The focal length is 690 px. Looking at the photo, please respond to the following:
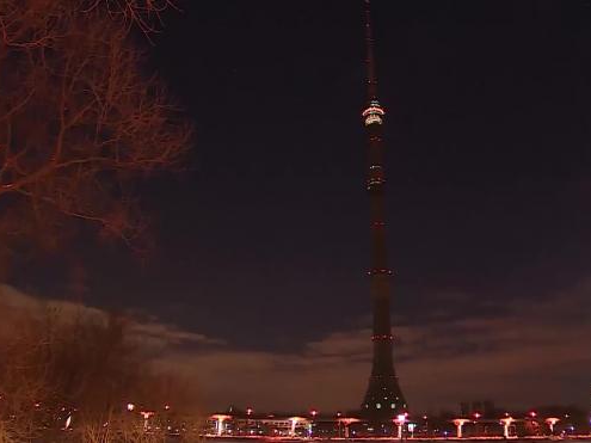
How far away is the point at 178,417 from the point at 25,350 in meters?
23.4

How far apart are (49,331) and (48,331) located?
29.8 inches

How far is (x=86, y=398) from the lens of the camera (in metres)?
42.2

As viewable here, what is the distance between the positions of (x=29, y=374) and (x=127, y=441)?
4.55 meters

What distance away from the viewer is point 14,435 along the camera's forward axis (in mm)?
20241

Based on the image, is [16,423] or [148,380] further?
[148,380]

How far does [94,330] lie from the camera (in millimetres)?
49015

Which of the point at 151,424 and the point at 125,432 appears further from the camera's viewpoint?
the point at 151,424

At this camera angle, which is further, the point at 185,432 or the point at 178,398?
the point at 178,398

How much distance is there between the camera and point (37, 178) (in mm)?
13737

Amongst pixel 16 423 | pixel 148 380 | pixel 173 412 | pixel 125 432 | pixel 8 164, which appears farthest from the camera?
pixel 148 380

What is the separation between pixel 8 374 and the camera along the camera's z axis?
2051cm

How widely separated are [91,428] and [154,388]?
2851cm

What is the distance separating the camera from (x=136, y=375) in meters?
51.3

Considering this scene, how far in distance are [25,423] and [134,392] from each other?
29.8 metres

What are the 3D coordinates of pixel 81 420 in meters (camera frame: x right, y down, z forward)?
(-11.14, 10.37, 36.22)

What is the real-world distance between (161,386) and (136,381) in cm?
198

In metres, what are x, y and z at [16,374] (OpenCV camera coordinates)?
(-9.12, 4.98, 22.74)

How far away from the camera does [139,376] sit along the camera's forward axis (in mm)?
51668

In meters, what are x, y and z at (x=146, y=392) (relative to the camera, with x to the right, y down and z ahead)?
(-11.17, 12.74, 51.91)

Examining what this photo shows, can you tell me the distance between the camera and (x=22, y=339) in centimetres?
1992

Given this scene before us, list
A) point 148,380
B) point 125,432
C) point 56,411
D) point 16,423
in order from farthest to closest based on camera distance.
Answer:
point 148,380, point 56,411, point 125,432, point 16,423

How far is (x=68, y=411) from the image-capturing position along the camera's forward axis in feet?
143
